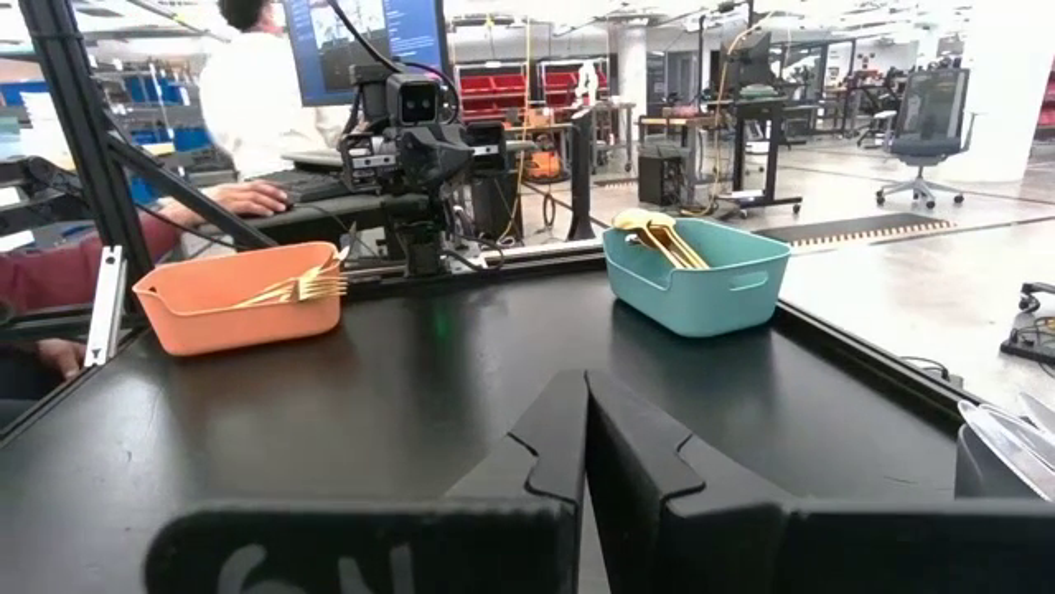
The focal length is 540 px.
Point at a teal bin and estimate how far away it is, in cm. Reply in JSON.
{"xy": [712, 302], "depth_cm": 53.2}
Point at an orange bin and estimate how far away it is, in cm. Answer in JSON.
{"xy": [188, 294], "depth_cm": 64.0}
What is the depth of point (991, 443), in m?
0.241
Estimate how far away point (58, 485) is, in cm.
36.3
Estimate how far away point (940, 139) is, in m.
3.749
